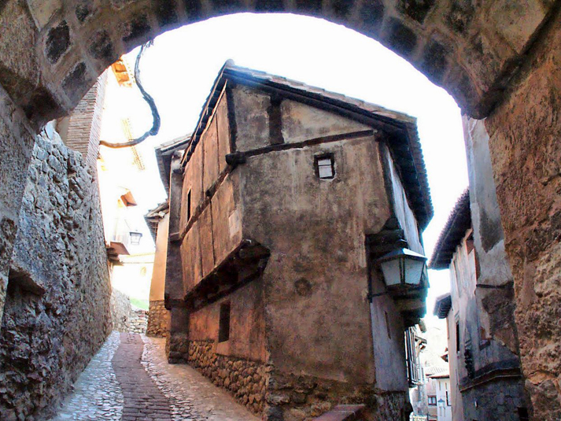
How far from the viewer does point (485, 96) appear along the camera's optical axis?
2.28 metres

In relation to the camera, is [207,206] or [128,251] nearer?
[207,206]

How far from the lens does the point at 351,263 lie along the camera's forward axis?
308 inches

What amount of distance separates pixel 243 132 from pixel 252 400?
475 cm

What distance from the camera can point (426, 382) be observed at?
139 ft

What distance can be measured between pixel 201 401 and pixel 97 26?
7943 mm

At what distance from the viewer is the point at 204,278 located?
411 inches

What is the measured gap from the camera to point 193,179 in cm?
1247

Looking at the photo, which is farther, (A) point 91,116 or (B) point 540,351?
(A) point 91,116

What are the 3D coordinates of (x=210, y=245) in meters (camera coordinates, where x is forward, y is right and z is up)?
(10.26, -1.48, -0.73)

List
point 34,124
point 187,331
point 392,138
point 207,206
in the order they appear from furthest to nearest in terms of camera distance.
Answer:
point 187,331 > point 207,206 > point 392,138 > point 34,124

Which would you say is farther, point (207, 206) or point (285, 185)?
point (207, 206)

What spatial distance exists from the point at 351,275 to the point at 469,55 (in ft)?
18.9

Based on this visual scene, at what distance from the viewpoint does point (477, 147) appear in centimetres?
644

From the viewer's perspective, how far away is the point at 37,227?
663 cm

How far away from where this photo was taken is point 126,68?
55.5ft

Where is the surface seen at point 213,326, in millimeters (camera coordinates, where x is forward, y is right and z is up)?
(10921, -1504, -2599)

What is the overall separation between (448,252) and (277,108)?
25.3 feet

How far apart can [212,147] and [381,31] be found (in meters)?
8.26

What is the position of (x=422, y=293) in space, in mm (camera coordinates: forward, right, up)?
(10083, 2915, -1701)

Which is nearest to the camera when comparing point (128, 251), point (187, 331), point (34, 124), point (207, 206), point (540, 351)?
point (540, 351)

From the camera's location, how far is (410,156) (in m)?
9.45

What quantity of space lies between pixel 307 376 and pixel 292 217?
8.45 ft
